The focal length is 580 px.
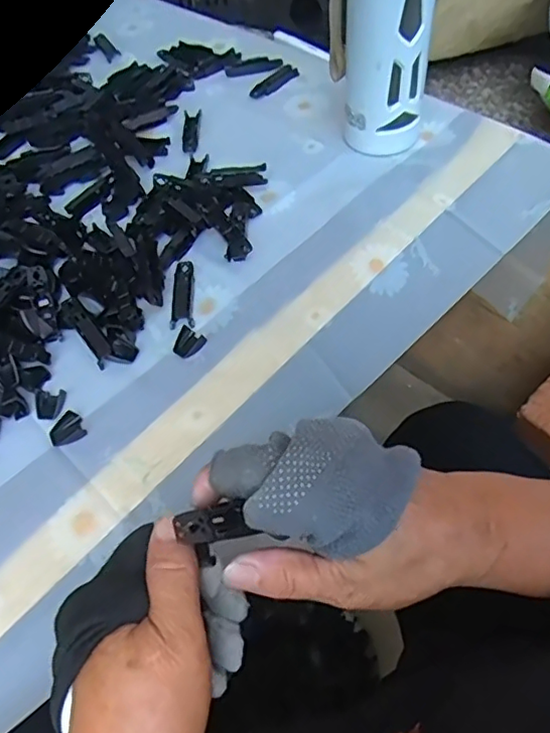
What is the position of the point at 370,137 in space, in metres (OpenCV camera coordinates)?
(0.088, -0.212, 0.541)

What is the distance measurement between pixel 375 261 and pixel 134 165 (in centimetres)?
25.1

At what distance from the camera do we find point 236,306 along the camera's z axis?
45.8cm

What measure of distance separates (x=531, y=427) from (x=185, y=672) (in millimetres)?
431

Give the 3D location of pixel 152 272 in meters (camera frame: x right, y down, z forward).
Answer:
(-0.096, -0.074, 0.460)

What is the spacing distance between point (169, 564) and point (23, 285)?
0.977 feet

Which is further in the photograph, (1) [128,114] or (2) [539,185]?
(1) [128,114]

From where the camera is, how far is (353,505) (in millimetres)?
246

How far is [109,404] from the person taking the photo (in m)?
0.413

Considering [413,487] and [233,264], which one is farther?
[233,264]

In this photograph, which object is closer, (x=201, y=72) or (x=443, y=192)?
(x=443, y=192)

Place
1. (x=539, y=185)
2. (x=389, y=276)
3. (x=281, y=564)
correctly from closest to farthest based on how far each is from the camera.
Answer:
(x=281, y=564)
(x=389, y=276)
(x=539, y=185)

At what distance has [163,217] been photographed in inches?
19.86

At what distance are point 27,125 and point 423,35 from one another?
15.39 inches

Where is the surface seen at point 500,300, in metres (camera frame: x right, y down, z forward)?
(0.266, -0.078, 0.691)

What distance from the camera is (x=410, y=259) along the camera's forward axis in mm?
480

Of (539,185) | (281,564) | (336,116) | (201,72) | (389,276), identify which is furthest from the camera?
(201,72)

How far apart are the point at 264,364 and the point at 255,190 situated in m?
0.197

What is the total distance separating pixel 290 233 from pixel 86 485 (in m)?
0.263

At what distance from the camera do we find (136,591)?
0.243m

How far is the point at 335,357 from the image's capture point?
1.457ft

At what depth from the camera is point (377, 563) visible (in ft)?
0.822

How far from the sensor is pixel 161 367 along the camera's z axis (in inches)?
16.91
